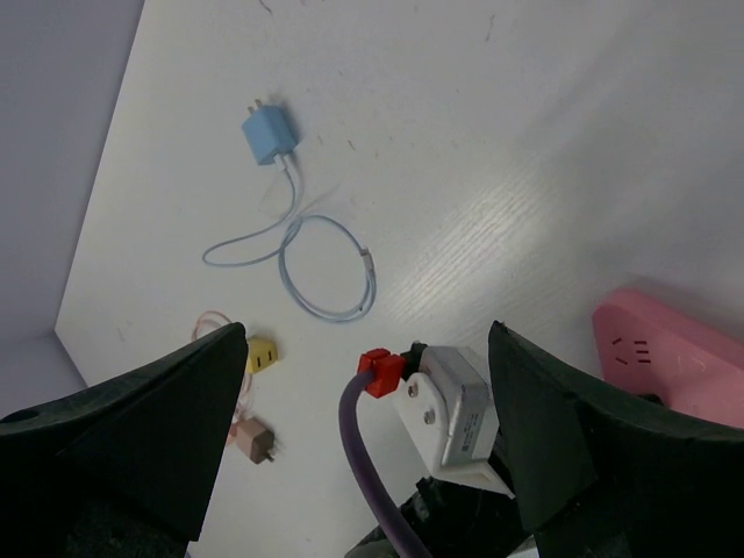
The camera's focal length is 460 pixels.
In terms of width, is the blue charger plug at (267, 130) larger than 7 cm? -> No.
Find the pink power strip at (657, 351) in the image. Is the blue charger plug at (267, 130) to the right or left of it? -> Left.
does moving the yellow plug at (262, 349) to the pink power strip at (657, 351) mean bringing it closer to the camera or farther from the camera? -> Closer.
